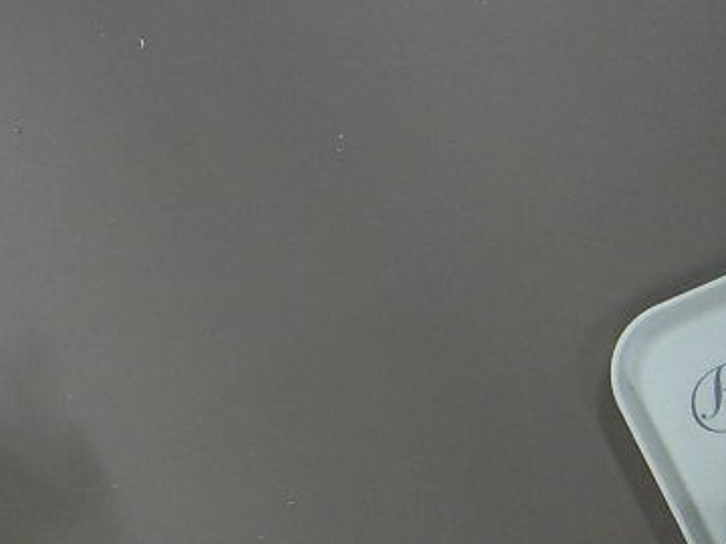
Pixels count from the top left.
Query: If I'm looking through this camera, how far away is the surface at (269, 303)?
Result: Approx. 468 mm
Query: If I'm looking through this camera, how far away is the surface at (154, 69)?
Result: Approx. 494 mm
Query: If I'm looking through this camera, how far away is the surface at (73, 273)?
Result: Approx. 481 mm
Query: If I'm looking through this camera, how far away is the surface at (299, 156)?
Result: Approx. 479 mm
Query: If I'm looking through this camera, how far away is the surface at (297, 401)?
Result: Approx. 459 mm
